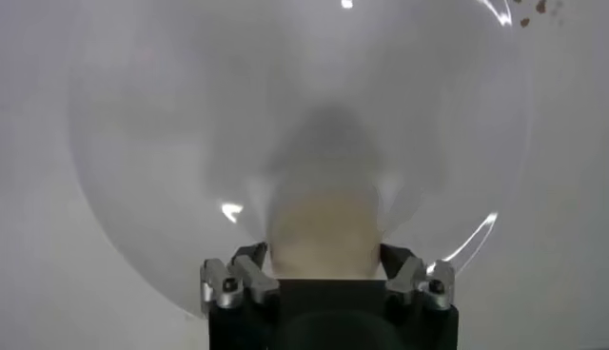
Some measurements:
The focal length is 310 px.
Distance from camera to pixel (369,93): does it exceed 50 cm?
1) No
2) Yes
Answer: 1)
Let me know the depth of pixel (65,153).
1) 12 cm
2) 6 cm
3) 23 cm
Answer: 3)
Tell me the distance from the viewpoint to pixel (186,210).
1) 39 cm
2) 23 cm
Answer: 2)
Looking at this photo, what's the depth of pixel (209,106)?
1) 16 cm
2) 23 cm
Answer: 2)
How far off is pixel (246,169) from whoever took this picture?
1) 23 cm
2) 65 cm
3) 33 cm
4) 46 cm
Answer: 1)
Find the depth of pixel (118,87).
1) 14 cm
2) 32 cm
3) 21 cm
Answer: 3)
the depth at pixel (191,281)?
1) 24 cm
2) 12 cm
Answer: 1)
